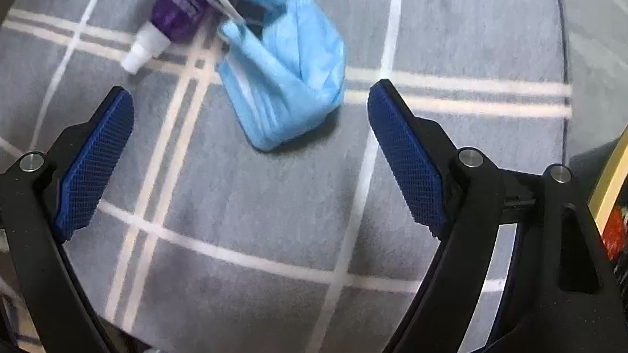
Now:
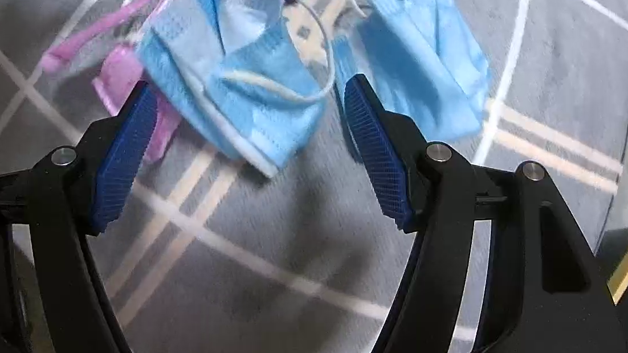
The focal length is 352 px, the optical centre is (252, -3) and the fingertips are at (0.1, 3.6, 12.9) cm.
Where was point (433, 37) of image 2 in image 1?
[296, 37]
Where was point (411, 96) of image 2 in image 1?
[271, 96]
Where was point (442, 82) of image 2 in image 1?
[282, 78]
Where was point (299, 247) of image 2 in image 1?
[238, 229]
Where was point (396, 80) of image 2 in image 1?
[260, 85]
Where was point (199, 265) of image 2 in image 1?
[167, 259]
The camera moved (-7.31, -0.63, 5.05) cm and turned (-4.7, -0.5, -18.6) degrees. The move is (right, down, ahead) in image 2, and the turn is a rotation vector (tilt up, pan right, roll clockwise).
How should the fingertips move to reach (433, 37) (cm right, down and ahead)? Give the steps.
Match in image 1: (296, 37)
Lens distortion: too large to triangulate
Estimated depth ≈ 16.8 cm
Right of the camera ≈ 9.6 cm
Down from the camera ≈ 2.1 cm
From the fingertips = (right, down, depth) - fingertips = (9.6, 2.1, 16.8) - (0.1, 3.6, 12.9) = (9.5, -1.5, 3.9) cm
Is that point where the fingertips would close? no
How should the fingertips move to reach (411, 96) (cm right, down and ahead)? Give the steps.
Match in image 1: (271, 96)
Lens distortion: too large to triangulate
Estimated depth ≈ 13.9 cm
Right of the camera ≈ 7.0 cm
Down from the camera ≈ 4.4 cm
From the fingertips = (right, down, depth) - fingertips = (7.0, 4.4, 13.9) - (0.1, 3.6, 12.9) = (6.9, 0.8, 1.0) cm
Is that point where the fingertips would close? no
